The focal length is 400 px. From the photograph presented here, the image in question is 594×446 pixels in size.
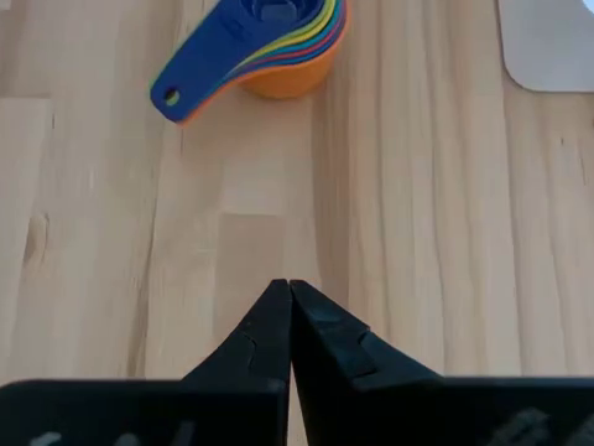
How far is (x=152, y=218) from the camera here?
0.919 ft

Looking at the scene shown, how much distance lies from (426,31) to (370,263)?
0.19 meters

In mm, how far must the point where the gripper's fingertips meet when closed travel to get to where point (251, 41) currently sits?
182

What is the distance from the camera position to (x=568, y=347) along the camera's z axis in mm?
288

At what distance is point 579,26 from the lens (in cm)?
25.8

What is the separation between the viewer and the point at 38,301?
261 mm

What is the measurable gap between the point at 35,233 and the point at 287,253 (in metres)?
0.18

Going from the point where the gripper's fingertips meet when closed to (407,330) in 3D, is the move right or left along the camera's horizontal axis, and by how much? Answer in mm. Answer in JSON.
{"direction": "right", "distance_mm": 75}

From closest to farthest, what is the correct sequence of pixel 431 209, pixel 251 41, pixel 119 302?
pixel 251 41 → pixel 119 302 → pixel 431 209

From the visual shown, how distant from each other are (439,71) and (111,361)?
0.32m

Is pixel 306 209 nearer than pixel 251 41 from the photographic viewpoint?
No

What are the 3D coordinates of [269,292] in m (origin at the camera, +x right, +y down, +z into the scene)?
(-0.007, 0.016, 0.094)

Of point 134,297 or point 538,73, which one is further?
point 538,73

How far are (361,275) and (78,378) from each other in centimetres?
20.5

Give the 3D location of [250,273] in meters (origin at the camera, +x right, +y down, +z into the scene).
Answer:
(-0.033, 0.035, 0.279)

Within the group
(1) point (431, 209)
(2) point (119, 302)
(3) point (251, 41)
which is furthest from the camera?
(1) point (431, 209)

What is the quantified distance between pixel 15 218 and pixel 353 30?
0.29 m

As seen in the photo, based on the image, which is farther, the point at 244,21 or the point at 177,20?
the point at 177,20

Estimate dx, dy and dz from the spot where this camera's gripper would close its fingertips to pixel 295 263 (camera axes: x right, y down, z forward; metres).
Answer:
(-0.001, 0.009, 0.174)

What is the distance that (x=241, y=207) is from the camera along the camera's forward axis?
11.34 inches

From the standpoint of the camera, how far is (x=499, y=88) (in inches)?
12.80

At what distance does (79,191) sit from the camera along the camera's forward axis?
0.917 ft

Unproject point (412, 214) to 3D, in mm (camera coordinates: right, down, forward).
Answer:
(82, -6, 298)

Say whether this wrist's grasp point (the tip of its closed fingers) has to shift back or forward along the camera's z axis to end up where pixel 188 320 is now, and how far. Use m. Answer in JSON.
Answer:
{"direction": "forward", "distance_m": 0.159}

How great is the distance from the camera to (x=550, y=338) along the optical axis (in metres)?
0.29

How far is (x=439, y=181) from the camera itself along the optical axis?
305 millimetres

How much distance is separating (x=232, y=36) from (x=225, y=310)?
175mm
